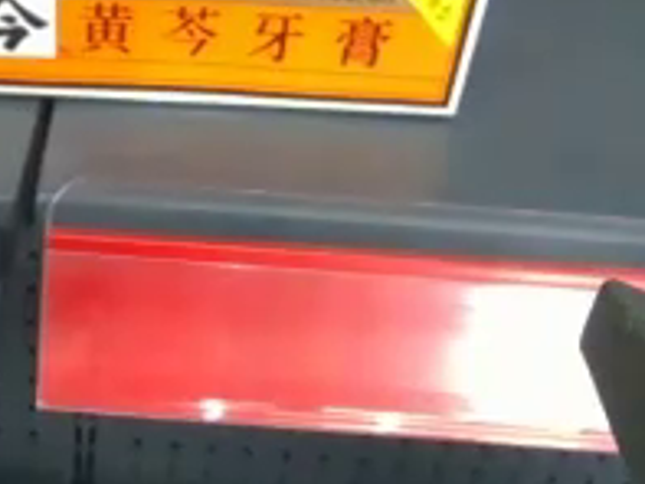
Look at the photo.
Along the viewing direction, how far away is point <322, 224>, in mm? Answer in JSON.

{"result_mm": 237}

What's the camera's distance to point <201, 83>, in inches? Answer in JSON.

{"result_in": 10.6}

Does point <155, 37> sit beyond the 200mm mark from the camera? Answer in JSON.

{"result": true}

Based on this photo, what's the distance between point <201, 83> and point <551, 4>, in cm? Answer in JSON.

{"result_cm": 12.9}

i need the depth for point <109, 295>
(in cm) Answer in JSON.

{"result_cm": 22.9}

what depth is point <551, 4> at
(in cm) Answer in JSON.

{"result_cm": 35.1}

